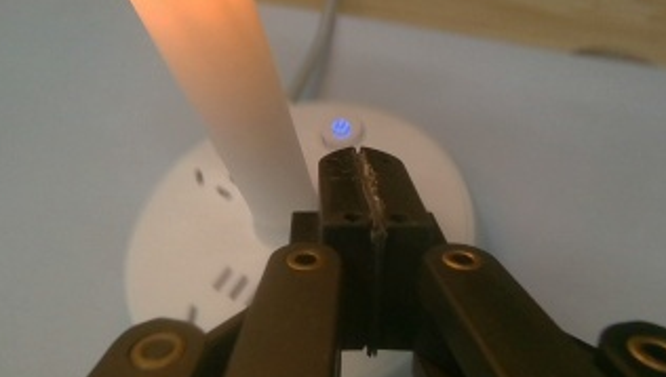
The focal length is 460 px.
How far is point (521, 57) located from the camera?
22.8 centimetres

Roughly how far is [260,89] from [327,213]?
0.116ft

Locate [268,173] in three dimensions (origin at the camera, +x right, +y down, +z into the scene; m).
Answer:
(-0.017, -0.004, 0.121)

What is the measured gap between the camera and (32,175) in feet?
0.752

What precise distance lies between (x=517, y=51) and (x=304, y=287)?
208mm

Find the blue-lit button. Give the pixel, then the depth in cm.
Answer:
(340, 129), 17.0 cm

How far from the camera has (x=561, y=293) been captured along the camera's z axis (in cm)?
15.3

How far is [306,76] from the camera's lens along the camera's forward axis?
0.242 metres

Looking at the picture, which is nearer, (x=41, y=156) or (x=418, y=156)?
(x=418, y=156)

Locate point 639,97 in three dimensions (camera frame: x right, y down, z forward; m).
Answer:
(0.131, -0.039, 0.200)

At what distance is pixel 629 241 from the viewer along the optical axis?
161mm

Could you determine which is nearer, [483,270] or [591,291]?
[483,270]

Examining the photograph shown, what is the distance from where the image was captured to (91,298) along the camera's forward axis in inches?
7.00

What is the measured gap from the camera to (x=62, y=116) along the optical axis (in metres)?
0.258

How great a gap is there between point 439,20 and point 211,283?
23.4cm

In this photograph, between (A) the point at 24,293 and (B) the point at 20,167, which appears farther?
(B) the point at 20,167

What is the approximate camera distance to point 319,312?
6.1 centimetres

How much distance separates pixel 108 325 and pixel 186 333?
0.427ft
